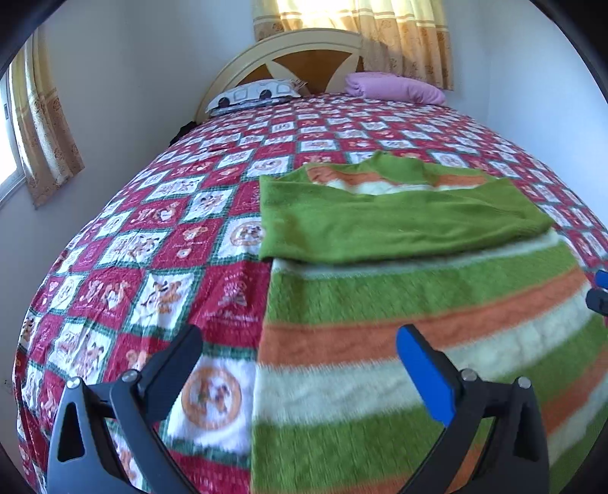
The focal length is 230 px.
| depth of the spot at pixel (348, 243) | 8.5 in |
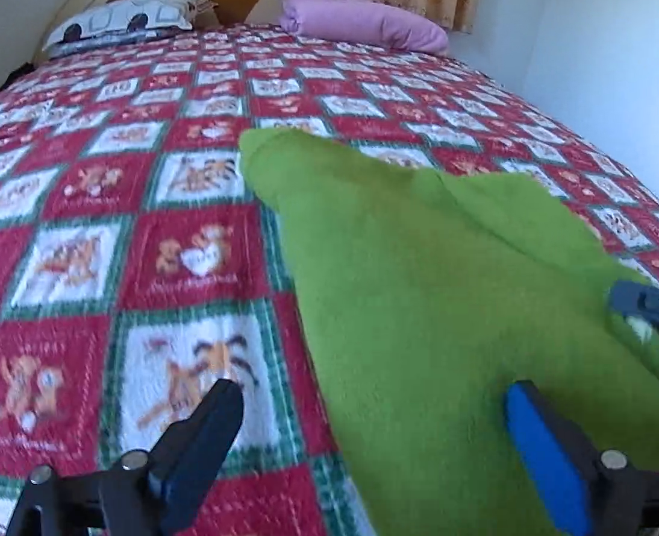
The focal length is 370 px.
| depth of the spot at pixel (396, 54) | 37.6 in |
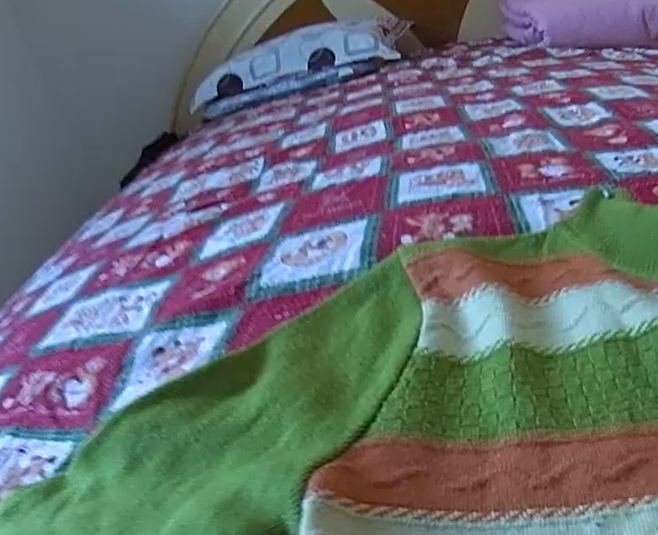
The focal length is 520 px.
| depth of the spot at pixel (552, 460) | 6.4 in |
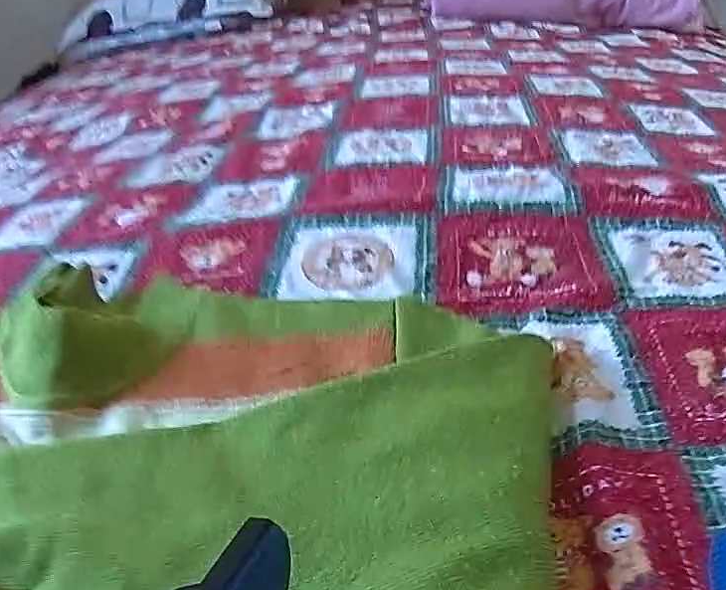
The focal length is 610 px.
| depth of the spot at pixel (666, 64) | 29.3 in |
